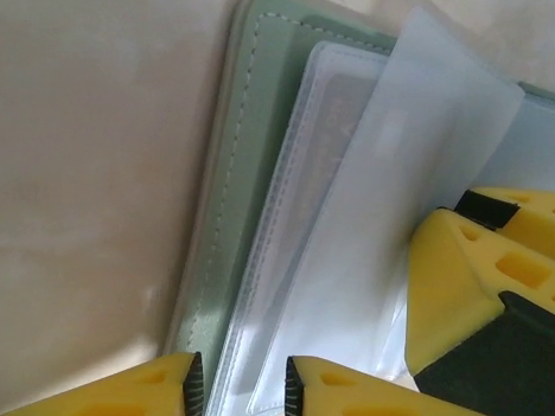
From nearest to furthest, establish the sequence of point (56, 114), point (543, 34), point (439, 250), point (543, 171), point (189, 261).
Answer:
1. point (56, 114)
2. point (189, 261)
3. point (439, 250)
4. point (543, 34)
5. point (543, 171)

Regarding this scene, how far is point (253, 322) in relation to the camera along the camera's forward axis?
106mm

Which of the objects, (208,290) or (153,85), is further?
(208,290)

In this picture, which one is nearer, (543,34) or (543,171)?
(543,34)

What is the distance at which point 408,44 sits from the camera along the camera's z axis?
0.100m

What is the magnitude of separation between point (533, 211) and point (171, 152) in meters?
0.101

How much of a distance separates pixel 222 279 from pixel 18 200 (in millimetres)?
45

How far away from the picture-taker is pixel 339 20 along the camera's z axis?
9.2 centimetres

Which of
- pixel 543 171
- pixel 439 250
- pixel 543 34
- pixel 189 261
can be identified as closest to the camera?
pixel 189 261

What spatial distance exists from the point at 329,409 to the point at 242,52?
0.059 meters

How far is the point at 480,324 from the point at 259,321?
4.8 centimetres

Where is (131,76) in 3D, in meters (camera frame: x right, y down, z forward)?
(-0.023, -0.020, 0.071)

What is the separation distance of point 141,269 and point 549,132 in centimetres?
14.4

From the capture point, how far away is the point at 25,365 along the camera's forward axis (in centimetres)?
8.1

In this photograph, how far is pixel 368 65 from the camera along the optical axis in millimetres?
95

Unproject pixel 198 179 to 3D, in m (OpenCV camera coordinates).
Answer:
(-0.015, -0.005, 0.087)

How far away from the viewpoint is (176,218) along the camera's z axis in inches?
3.46

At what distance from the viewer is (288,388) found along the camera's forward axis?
0.090 meters

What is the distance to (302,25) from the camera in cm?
8.6

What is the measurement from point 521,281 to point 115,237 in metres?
0.092

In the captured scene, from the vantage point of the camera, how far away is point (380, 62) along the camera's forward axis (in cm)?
9.8

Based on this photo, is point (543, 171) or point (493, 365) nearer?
point (493, 365)

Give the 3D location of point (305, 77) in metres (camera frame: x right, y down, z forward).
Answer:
(0.005, -0.024, 0.088)
